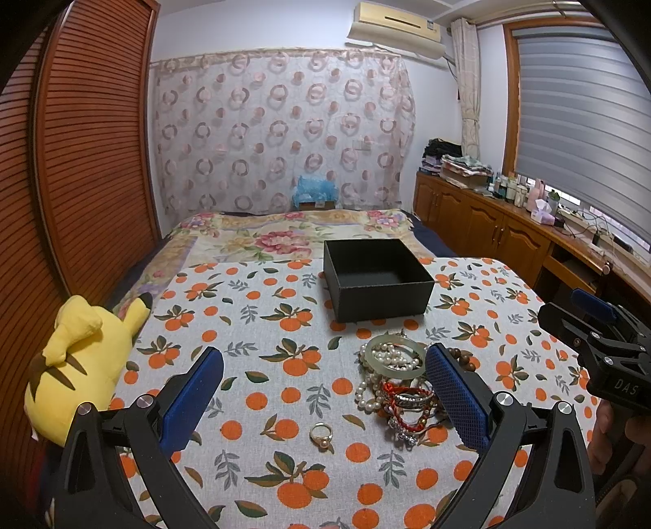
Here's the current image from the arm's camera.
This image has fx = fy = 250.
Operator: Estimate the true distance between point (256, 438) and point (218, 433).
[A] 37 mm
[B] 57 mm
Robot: A
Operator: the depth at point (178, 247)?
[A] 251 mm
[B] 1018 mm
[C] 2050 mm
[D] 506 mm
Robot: B
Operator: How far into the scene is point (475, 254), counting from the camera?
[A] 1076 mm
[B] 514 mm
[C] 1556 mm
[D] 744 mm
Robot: C
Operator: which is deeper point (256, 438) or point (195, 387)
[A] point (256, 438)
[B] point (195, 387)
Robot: A
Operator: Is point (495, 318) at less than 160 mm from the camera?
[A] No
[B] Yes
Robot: A
